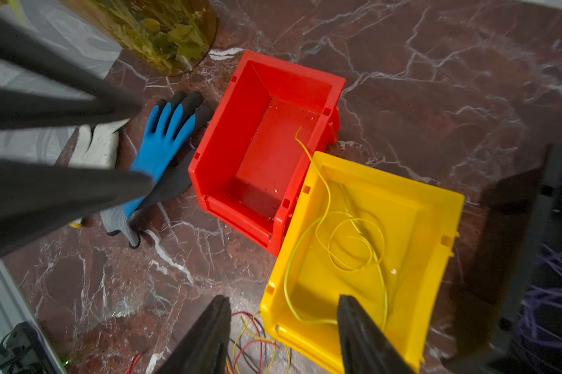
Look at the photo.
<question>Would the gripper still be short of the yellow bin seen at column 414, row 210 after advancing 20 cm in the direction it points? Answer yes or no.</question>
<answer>no</answer>
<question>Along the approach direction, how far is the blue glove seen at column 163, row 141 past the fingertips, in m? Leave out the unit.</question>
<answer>0.253</answer>
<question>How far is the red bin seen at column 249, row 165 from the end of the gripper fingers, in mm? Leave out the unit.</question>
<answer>228</answer>
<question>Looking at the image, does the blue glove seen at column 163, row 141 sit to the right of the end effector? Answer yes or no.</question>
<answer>no</answer>
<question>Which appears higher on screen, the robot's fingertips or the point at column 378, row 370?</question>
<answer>the robot's fingertips</answer>
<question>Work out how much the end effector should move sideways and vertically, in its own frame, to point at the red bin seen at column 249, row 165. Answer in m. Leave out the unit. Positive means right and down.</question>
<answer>(-0.049, +0.036)</answer>
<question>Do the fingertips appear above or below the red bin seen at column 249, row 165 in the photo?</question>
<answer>below</answer>
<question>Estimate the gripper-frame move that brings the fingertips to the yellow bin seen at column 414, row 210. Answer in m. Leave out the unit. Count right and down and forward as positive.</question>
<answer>(+0.140, +0.050, +0.139)</answer>
